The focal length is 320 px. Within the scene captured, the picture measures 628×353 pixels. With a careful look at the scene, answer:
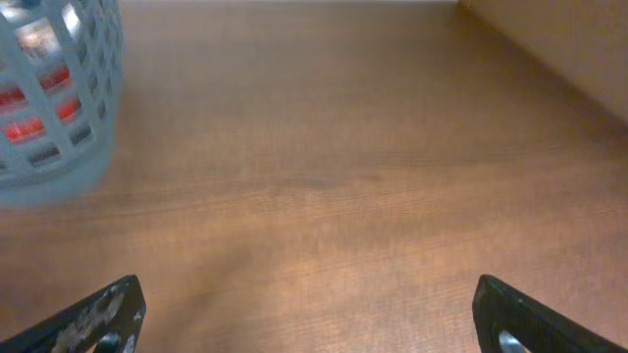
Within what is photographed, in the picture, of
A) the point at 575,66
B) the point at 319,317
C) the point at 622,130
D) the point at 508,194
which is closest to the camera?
the point at 319,317

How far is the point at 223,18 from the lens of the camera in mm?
477

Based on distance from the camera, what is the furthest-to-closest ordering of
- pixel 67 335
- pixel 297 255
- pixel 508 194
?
pixel 508 194, pixel 297 255, pixel 67 335

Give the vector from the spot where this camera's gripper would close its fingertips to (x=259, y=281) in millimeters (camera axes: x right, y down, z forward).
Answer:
(-35, 38, 125)

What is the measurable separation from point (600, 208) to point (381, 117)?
23.2 centimetres

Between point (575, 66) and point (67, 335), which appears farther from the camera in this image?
point (575, 66)

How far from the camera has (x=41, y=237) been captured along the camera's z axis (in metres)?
0.220

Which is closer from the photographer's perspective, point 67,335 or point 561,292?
point 67,335

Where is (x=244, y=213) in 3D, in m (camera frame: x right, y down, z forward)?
(-0.053, 0.030, 0.255)

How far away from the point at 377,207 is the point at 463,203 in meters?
0.084

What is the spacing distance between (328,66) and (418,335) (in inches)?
13.07

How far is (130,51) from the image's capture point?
0.388m

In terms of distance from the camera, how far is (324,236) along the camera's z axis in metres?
0.249

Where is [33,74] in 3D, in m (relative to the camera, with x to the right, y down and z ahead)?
(-0.145, -0.053, 0.165)

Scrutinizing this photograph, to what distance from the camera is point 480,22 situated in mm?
600

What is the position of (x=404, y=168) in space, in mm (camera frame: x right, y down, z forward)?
(91, -7, 311)

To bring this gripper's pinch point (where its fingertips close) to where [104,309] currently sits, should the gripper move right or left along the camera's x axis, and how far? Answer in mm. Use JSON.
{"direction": "left", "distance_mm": 46}

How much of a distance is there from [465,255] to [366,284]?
0.293 feet

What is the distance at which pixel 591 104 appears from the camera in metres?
0.442

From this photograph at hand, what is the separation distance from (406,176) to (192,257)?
0.200 metres

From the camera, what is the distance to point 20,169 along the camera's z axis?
20.0cm

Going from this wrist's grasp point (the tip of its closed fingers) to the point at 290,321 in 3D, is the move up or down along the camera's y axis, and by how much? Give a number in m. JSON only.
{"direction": "down", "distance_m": 0.059}

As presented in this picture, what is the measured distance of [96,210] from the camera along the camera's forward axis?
0.240 metres

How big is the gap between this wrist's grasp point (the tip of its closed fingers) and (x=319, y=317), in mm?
128

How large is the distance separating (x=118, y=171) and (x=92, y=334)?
9.07 inches

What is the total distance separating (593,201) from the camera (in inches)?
12.34

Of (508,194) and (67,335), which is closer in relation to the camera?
(67,335)
